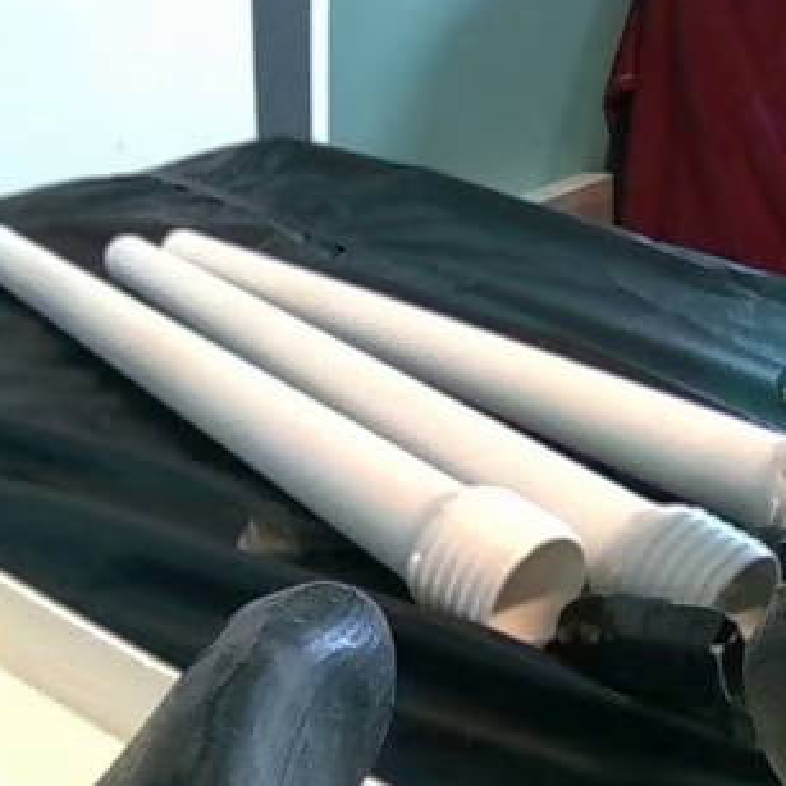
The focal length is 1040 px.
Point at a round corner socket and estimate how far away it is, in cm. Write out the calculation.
Position in the image: (497, 561)
Edges: (422, 531), (583, 590)
Apparent span = √((583 - 422)² + (590 - 531)²) = 171 px
Actual span ≈ 5.8 cm
Distance from the camera = focal length · actual span / apparent span = 1040 · 5.8 / 171 = 35.3 cm
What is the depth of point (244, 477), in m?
0.430
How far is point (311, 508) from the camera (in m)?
0.403
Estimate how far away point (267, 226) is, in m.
0.682
